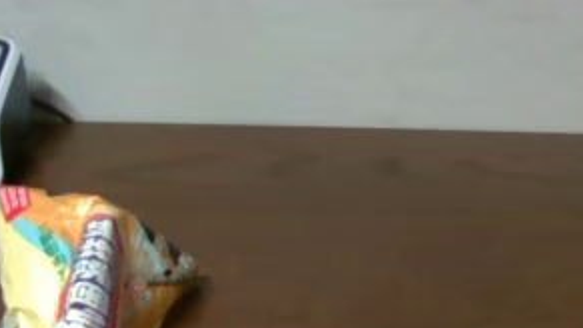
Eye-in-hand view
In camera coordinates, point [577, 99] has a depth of 59.3 centimeters.
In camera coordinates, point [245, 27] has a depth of 57.2 centimeters.
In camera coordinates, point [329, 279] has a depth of 39.6 centimeters.
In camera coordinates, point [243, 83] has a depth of 59.3 centimeters.
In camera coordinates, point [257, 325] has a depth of 35.8 centimeters.
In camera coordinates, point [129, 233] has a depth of 31.4 centimeters.
